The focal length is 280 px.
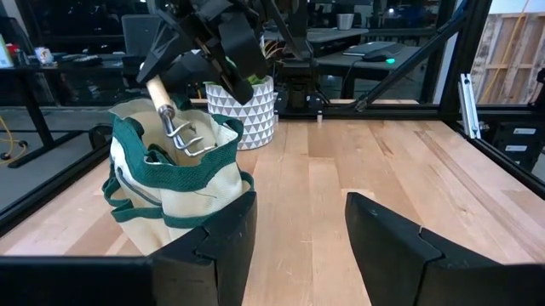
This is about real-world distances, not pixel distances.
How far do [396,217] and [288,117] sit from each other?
2.098ft

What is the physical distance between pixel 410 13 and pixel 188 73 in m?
3.88

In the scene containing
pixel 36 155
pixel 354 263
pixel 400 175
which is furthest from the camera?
pixel 36 155

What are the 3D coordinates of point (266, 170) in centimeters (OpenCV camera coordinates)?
(-1.5, 2.5, 48.1)

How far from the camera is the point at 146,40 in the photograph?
107.10 inches

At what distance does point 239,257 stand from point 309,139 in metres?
0.53

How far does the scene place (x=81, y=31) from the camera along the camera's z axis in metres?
3.38

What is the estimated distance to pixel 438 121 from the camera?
69.2 cm

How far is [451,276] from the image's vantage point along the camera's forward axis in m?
0.05

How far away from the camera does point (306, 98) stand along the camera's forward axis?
691mm

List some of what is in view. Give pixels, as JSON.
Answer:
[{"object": "small rake", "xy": [170, 115]}]

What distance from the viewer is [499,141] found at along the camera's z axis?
0.67m

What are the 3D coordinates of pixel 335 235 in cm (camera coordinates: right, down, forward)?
(7.4, 9.7, 33.8)

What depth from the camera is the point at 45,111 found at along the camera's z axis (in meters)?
3.42

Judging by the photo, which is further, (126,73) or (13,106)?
(13,106)

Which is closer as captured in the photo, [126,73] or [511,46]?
[126,73]

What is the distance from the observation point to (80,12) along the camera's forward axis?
3.31 metres

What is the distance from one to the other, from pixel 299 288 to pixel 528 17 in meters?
4.05
